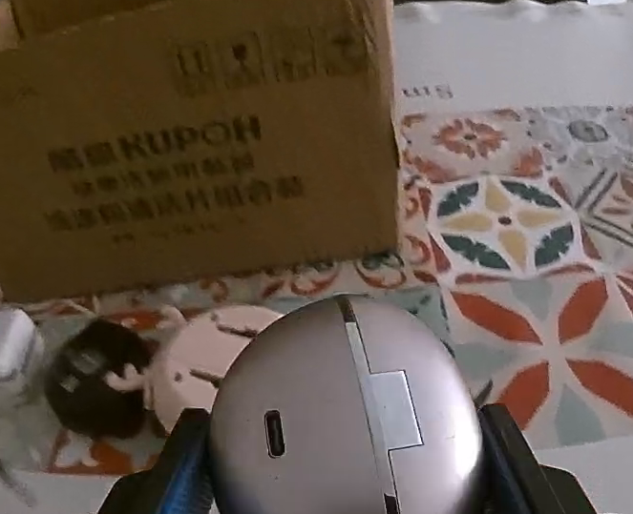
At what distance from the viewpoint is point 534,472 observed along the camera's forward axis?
0.088 meters

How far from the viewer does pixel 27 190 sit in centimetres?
26.6

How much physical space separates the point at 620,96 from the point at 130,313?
412mm

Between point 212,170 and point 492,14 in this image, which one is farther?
point 492,14

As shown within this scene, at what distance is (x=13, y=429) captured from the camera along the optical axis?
25.1cm

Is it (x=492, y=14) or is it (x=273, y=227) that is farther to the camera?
(x=492, y=14)

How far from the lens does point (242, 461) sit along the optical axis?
0.320 ft

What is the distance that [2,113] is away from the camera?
23.8 centimetres

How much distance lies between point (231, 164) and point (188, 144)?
0.022 metres

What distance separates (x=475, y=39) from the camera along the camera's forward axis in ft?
1.825

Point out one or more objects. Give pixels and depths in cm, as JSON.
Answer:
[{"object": "round metal case", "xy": [346, 457], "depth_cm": 9.3}]

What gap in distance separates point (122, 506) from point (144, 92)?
0.635 feet

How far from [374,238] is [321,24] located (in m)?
0.117

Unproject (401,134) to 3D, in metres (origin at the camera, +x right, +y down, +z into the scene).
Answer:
(0.061, -0.088, 0.415)

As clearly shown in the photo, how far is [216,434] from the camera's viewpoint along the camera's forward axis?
0.105 metres

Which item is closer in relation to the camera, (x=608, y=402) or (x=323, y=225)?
(x=608, y=402)

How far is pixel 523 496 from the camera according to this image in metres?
0.084

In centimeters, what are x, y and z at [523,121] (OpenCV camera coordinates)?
(15.4, -10.2, 41.4)
